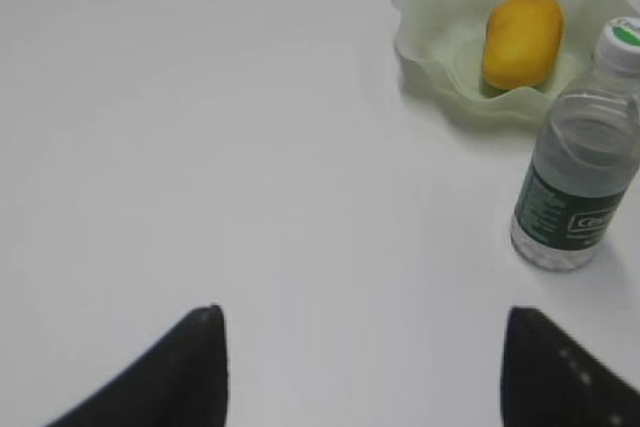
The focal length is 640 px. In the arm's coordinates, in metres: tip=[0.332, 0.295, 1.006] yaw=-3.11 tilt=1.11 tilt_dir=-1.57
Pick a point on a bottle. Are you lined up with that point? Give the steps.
Bottle: at (593, 139)
Going straight down, the gripper lands: below the picture
Gap right in the picture ≈ 0.137 m
Gap up in the picture ≈ 0.196 m
Picture right, in the arm's axes = (cos(yaw), sin(yaw)) = (cos(-3.11), sin(-3.11)) = (-1.000, -0.032)
Picture up, in the arm's axes = (-sin(yaw), cos(yaw)) = (0.032, -1.000)
Move = gap right × picture right + gap up × picture up = 0.137 × (-1.000, -0.032) + 0.196 × (0.032, -1.000) = (-0.131, -0.200) m
Goal = tip + move = (0.332, 0.295) + (-0.131, -0.200) = (0.201, 0.095) m
Distance to move = √((-0.131)² + (-0.200)²) = 0.239 m
Lined up (within 0.02 m)? 0.239 ≥ 0.02, so no
